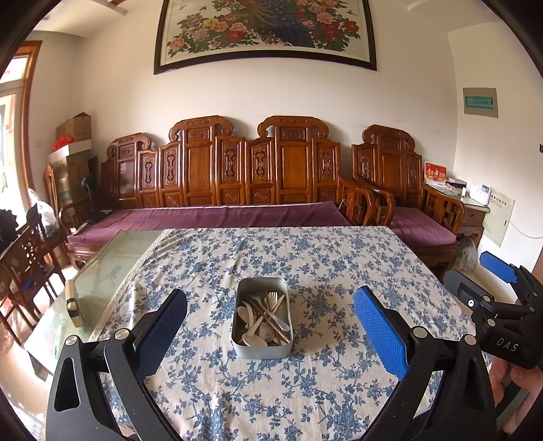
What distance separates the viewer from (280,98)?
1.33 metres

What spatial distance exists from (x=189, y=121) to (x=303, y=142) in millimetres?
891

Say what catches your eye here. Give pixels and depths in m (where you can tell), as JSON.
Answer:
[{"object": "table", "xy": [112, 271], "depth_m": 0.598}, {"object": "small tan block", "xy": [73, 302]}, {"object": "grey metal tin", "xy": [239, 334], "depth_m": 0.413}, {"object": "blue-flowered tablecloth", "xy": [305, 258], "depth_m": 0.703}, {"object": "armchair", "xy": [417, 210], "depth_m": 1.392}]

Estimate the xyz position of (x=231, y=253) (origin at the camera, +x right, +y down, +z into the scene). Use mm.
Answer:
(-141, 81, 728)

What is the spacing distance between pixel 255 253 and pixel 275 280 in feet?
0.71

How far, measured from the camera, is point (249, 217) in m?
1.29

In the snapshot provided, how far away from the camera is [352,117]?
1.37m

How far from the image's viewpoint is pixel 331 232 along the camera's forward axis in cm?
87.3

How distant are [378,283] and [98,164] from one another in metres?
2.33

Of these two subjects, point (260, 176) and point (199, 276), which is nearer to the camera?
point (199, 276)

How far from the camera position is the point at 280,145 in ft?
4.67

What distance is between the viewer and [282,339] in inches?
15.89

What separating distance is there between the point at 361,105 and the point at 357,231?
1.14 metres

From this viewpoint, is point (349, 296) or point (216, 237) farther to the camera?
point (216, 237)

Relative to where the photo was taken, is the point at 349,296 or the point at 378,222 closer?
the point at 349,296

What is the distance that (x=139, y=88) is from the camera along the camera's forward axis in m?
1.21

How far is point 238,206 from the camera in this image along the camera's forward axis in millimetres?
1452

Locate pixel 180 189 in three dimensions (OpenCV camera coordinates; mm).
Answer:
(-701, -319, 1491)
